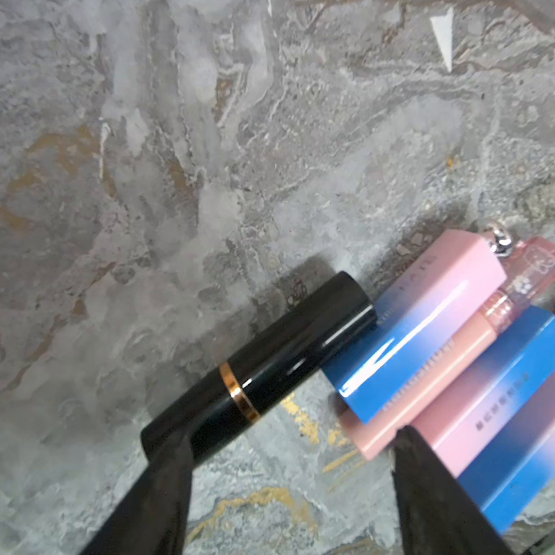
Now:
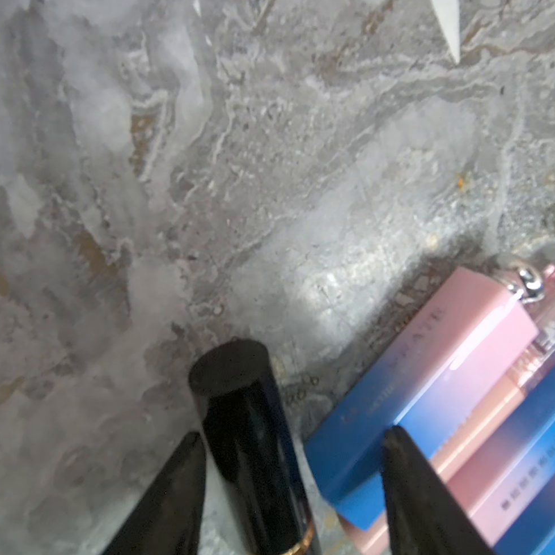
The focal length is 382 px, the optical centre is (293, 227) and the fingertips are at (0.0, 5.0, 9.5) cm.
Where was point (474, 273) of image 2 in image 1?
[459, 230]
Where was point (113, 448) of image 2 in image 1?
[170, 335]
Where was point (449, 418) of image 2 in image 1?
[433, 339]
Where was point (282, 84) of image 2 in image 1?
[323, 70]
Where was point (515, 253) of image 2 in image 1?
[491, 220]
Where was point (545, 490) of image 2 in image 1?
[513, 420]
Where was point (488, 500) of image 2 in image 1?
[465, 419]
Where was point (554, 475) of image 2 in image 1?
[520, 408]
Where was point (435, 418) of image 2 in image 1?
[421, 337]
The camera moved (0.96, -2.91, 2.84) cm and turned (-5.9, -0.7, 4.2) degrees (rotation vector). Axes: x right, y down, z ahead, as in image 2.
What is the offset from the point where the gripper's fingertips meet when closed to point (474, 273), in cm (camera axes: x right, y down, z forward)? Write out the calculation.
Match in image 1: (459, 230)
Lens distortion: small
With the camera's turn undone = (459, 230) rotated by (5.9, 0.7, -4.2) degrees = (464, 178)
Shift in y = 178 - 273 = -95 px
Pixels from centre = 178 - 227 = -49 px
Depth = (focal length * move down - pixels from centre * move ahead) / shift = (382 * (-2.91) - (-49) * 2.84) / (-95) = (-1111.62 - (-139.16)) / (-95) = -972.46 / (-95) = 10.2 cm
Right of the camera = (x - centre x) * depth / focal length = (474 - 293) * 10.2 / 382 = 4.8 cm
Down from the camera = (y - centre y) * depth / focal length = (273 - 227) * 10.2 / 382 = 1.2 cm
Offset = (right, down, depth) - fingertips = (4.8, 1.2, 10.2) - (0.0, 5.0, 9.5) = (4.8, -3.8, 0.7) cm
Is that point where the fingertips would close? no
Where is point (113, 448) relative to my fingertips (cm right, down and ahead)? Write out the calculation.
Match in image 1: (170, 335)
Lens distortion: small
With the camera's turn undone = (170, 335) rotated by (5.9, 0.7, -4.2) degrees = (185, 302)
Shift in y = 302 - 448 = -146 px
Pixels from centre = 302 - 227 = 75 px
Depth = (focal length * move down - pixels from centre * move ahead) / shift = (382 * (-2.91) - 75 * 2.84) / (-146) = (-1111.62 - 213) / (-146) = -1324.62 / (-146) = 9.1 cm
Right of the camera: about -4.3 cm
Down from the camera: about 4.9 cm
Offset = (right, down, depth) - fingertips = (-4.3, 4.9, 9.1) - (0.0, 5.0, 9.5) = (-4.3, -0.1, -0.4) cm
Is that point where the fingertips would close? maybe
